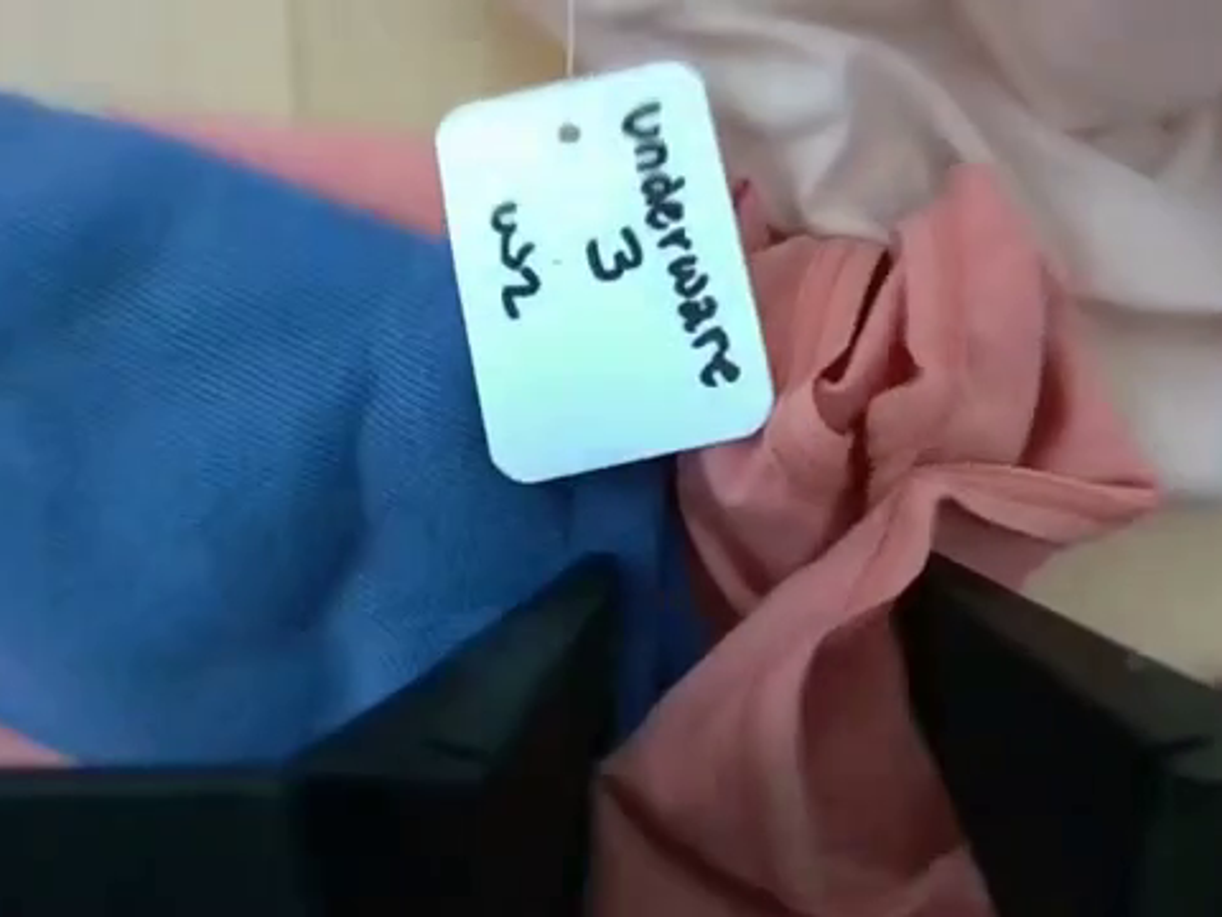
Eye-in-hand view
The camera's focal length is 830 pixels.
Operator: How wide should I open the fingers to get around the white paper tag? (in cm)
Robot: 3.3 centimetres
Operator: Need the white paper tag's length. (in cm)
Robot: 4.6 centimetres
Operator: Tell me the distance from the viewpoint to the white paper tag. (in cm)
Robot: 9.4 centimetres
